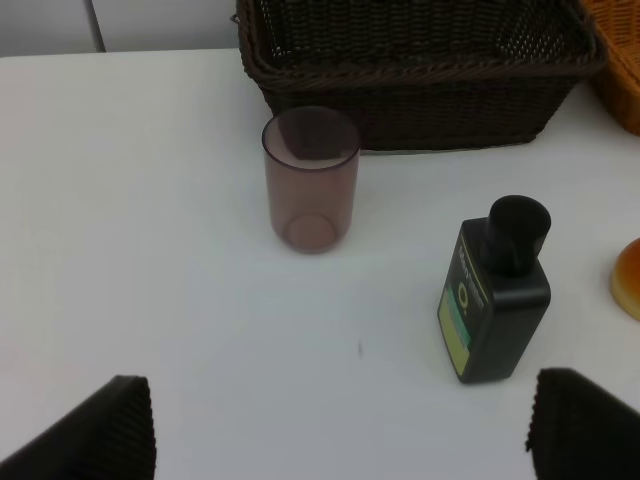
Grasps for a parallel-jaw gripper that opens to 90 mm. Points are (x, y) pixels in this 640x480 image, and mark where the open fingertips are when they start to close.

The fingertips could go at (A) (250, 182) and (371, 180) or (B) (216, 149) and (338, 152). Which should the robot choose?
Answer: A

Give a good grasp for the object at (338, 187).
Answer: [[249, 165], [372, 169]]

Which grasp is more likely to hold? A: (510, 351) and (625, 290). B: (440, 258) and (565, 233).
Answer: B

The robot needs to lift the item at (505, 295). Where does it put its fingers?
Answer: [[446, 262], [565, 238]]

